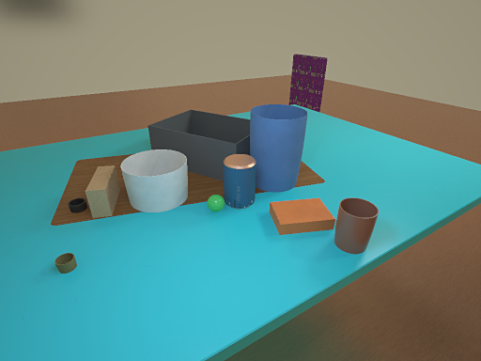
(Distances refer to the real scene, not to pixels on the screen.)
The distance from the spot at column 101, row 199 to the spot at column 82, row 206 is 7.2 centimeters.
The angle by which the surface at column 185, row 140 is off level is 90°.
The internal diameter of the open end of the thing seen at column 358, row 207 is 6.4 centimeters.
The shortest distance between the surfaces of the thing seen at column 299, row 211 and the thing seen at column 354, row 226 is 1.5 centimeters.
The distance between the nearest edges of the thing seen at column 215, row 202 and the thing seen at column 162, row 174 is 6.5 centimeters.
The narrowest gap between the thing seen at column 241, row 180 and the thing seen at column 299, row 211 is 4.5 centimeters.
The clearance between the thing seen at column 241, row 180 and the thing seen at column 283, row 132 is 3.5 centimeters.
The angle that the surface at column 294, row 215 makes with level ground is 0°.
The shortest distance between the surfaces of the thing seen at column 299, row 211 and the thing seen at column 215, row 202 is 10.2 centimeters.
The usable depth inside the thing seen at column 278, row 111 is 18.8 centimeters.
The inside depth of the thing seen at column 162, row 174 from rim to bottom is 9.1 centimeters.
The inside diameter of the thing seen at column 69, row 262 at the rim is 2.7 centimeters.
